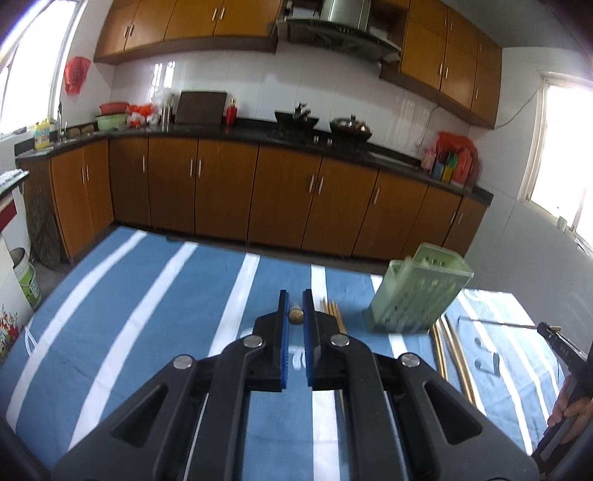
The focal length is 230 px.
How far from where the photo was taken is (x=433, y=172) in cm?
174.2

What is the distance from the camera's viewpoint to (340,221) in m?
1.508

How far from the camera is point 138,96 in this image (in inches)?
55.28

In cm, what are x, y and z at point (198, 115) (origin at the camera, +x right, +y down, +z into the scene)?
(-78.4, -101.4, 151.6)

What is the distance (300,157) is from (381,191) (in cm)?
57.7

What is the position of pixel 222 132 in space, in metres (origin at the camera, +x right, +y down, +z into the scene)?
(-0.456, -0.680, 1.250)

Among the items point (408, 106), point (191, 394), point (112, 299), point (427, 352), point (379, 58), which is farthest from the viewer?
point (408, 106)

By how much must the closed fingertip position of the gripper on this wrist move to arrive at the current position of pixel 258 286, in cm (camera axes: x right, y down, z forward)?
(-6.4, 4.2, 24.7)

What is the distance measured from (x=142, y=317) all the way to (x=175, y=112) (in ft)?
6.248

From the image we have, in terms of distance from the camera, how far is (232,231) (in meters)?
1.514

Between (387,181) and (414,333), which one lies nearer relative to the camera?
(414,333)

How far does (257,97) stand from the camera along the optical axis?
154.9cm

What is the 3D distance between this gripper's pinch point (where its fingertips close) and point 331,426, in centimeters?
18.9

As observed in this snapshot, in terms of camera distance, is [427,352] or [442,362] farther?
[427,352]

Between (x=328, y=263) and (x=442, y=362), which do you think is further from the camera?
(x=328, y=263)

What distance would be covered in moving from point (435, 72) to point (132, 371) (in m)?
2.120

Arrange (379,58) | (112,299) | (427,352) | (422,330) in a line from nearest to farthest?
(112,299) → (427,352) → (422,330) → (379,58)

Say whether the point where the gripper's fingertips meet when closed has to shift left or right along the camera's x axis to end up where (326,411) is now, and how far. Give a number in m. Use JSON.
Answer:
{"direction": "right", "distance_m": 0.036}

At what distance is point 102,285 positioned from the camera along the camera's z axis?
0.896ft

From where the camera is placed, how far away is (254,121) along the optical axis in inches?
64.53

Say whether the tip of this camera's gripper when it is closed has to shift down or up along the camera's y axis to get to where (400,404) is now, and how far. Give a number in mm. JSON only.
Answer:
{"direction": "down", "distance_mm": 19}

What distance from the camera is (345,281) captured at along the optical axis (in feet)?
1.435

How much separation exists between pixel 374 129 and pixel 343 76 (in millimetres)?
533

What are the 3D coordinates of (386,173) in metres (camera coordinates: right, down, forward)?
(0.582, -0.440, 1.342)

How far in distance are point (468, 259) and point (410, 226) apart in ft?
2.586

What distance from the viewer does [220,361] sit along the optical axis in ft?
0.215

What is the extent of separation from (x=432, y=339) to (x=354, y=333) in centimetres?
16.1
